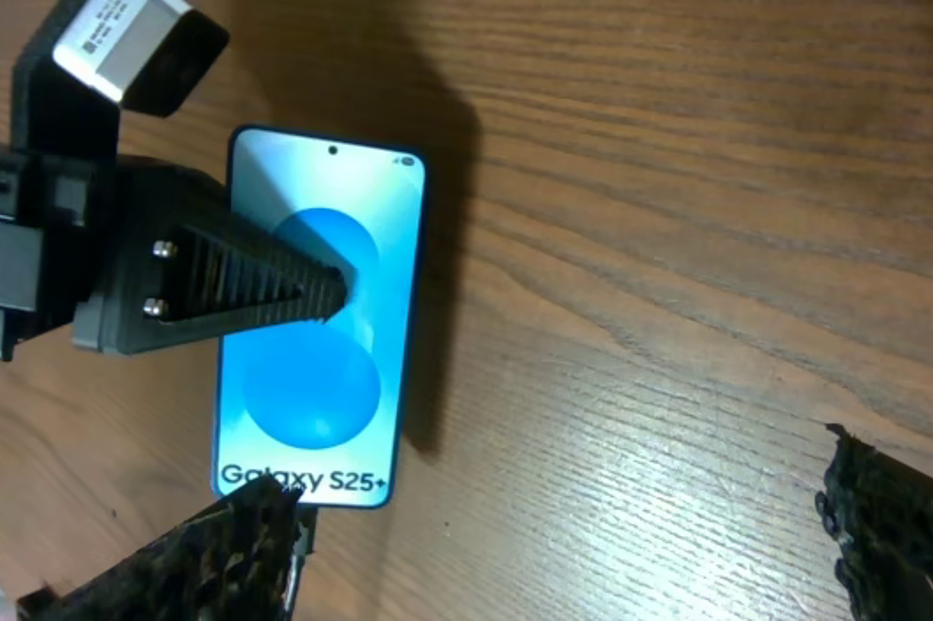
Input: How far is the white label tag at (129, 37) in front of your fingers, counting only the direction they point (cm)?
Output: 12.3 cm
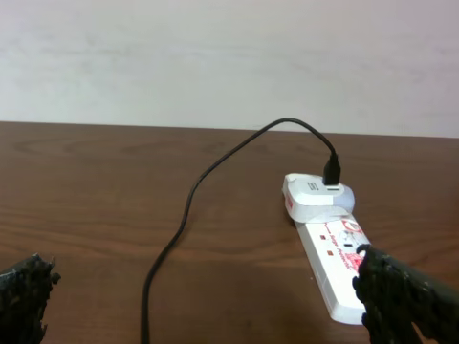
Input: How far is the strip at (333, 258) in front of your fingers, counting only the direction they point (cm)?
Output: 16.1 cm
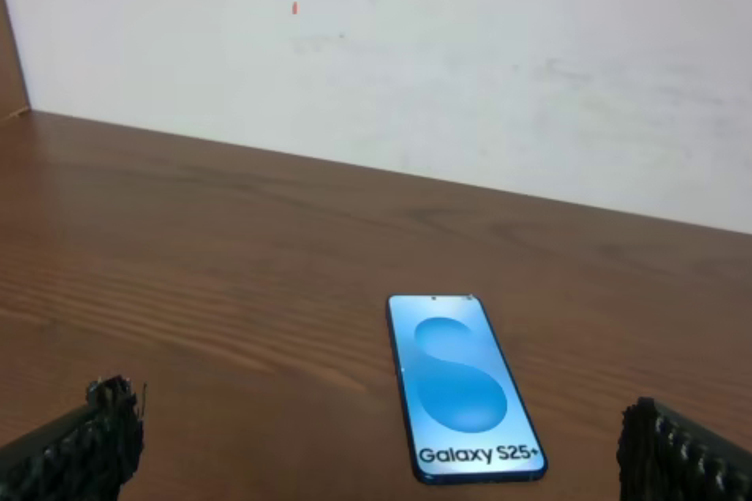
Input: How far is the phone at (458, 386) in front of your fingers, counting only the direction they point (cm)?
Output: 18.1 cm
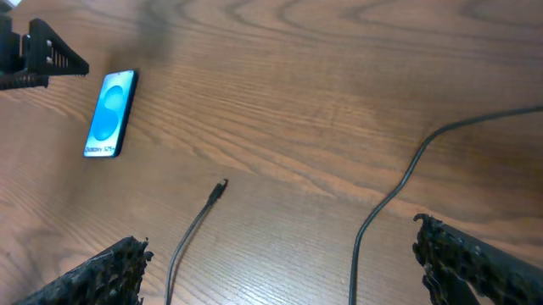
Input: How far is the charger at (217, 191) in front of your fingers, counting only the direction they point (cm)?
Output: 22.8 cm
